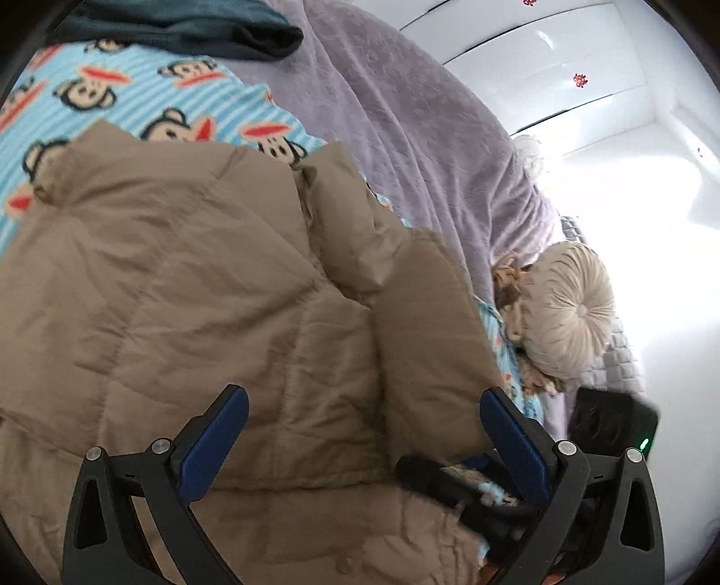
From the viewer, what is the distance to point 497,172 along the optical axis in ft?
2.04

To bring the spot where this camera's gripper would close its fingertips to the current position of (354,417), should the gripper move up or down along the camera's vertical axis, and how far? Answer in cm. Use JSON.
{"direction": "down", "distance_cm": 4.6}

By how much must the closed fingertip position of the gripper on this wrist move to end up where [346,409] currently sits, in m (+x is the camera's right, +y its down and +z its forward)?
(-0.011, 0.038, 0.059)

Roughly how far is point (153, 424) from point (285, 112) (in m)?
0.35

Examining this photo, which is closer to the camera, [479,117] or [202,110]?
[202,110]

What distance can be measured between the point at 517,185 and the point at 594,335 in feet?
1.60

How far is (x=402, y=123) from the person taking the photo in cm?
54.0

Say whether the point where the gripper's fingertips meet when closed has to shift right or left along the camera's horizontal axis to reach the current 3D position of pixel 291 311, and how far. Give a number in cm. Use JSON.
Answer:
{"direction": "left", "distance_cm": 4.6}

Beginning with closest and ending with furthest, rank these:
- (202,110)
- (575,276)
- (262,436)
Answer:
(262,436)
(202,110)
(575,276)

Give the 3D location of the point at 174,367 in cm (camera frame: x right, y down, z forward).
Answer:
(-9.0, 2.9, 10.9)

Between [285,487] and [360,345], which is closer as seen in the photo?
[285,487]

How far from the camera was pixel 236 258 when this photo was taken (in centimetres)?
14.8

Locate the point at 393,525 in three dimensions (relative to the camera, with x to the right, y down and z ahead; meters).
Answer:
(0.029, 0.202, 0.198)

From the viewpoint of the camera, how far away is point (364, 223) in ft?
0.78

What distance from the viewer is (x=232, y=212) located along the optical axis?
15.3 cm

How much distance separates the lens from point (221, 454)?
0.259ft

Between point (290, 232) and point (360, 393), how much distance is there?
13.3 cm

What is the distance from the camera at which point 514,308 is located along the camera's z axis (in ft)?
1.96

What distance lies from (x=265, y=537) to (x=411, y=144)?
0.69m

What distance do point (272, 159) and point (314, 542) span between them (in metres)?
0.29

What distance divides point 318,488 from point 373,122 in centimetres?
58.4

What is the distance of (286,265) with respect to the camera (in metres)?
0.18

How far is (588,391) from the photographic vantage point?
0.15 meters

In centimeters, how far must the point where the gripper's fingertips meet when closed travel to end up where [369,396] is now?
8.8

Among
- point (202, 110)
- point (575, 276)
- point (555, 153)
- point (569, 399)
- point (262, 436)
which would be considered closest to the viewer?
point (262, 436)

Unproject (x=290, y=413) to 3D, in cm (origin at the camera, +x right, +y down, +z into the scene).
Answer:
(-4.3, 6.4, 15.5)

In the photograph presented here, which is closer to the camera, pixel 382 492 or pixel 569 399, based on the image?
pixel 382 492
